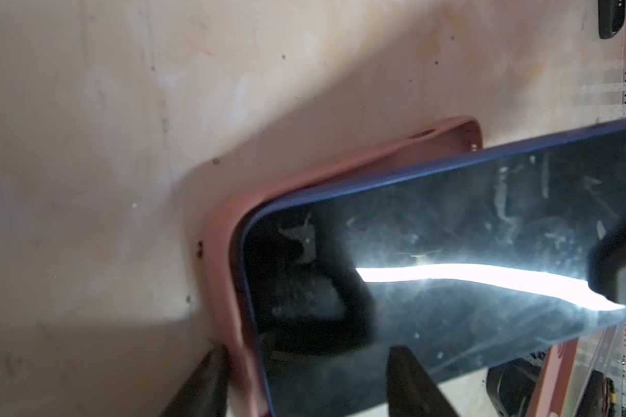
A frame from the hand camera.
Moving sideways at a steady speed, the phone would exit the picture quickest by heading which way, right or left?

right

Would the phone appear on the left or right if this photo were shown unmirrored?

right

